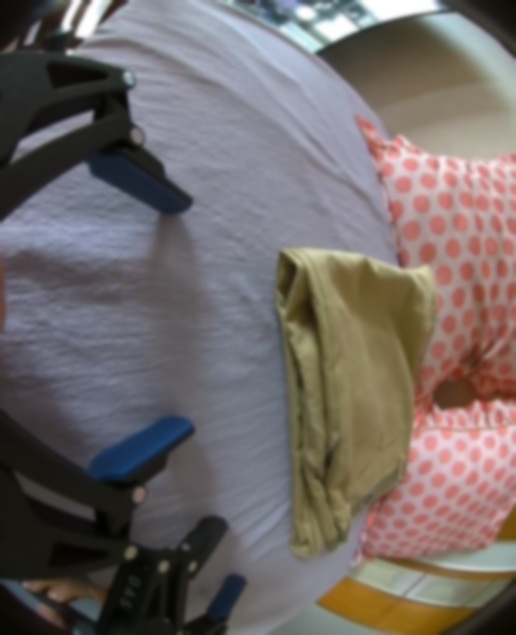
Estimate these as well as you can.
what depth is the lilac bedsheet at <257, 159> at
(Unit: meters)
0.143 meters
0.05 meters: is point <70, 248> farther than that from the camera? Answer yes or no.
Yes
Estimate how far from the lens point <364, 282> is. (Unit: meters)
0.184 meters
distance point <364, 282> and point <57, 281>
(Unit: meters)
0.203 meters
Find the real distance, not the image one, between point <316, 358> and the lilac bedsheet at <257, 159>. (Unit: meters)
0.138 meters
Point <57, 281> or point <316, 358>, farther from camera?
Point <316, 358>
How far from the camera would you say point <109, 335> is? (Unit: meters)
0.093 meters
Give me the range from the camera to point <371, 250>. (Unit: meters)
0.247 meters
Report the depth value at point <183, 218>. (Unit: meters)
0.113 meters
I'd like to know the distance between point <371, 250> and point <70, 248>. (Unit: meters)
0.272 meters
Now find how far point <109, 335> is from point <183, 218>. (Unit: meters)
0.068 meters
